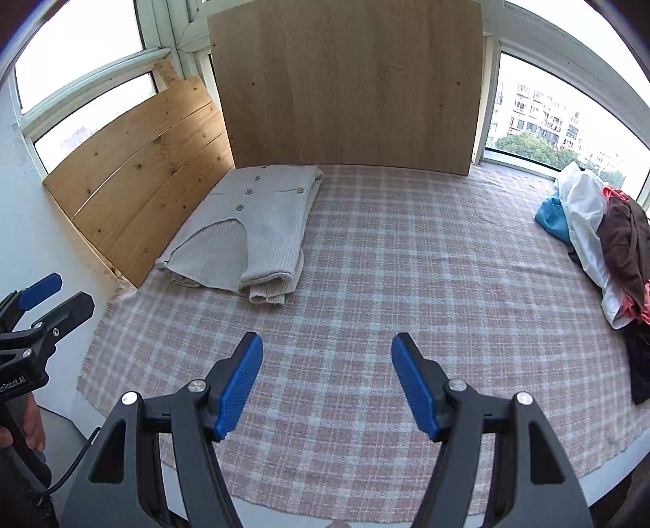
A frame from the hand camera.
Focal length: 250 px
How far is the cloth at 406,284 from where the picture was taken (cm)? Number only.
35.8

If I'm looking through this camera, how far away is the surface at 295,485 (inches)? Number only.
8.2

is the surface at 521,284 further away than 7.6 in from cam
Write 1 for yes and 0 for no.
1

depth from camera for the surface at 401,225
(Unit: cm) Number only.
43.5

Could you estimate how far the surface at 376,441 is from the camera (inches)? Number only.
9.2

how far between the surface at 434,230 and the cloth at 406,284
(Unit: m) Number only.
0.137

